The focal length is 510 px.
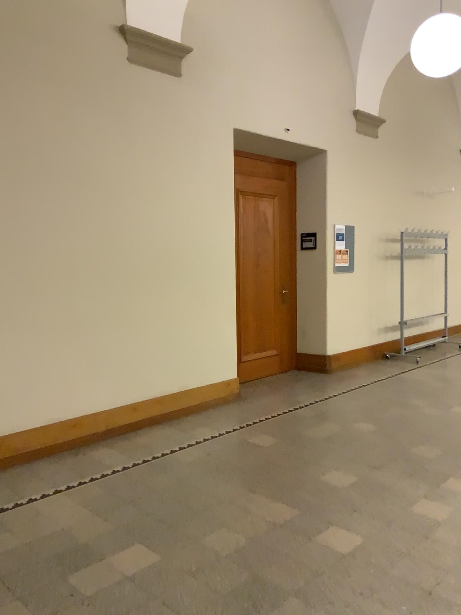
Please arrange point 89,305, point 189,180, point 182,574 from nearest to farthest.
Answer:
1. point 182,574
2. point 89,305
3. point 189,180

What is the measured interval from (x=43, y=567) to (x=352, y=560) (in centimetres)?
140

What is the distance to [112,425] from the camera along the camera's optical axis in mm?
4141

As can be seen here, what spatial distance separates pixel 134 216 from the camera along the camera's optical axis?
4.25 meters

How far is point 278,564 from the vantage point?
229cm

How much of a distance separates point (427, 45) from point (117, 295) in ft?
10.8

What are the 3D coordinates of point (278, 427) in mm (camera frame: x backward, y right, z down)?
(-4172, 401, 1038)

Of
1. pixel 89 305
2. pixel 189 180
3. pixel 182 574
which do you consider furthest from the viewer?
pixel 189 180

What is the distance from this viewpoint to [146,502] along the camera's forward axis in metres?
2.91

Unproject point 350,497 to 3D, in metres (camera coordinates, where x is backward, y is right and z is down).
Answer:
(-2.92, 0.69, 1.12)

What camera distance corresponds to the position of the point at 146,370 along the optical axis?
4.42 metres

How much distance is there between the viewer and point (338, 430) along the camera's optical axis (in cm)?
408

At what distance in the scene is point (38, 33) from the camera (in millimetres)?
3582

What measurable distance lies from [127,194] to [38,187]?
0.76m

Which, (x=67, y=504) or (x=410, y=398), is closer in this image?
(x=67, y=504)

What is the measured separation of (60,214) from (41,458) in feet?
5.80

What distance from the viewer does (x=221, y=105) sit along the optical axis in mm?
4859

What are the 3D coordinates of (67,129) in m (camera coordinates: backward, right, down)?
(-3.79, -1.21, -1.27)

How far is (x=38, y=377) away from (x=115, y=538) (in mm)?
1558

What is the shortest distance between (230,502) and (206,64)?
3.84 meters

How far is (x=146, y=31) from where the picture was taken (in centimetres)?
424

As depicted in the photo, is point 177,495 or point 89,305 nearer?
point 177,495

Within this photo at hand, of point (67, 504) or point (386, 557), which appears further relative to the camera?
point (67, 504)
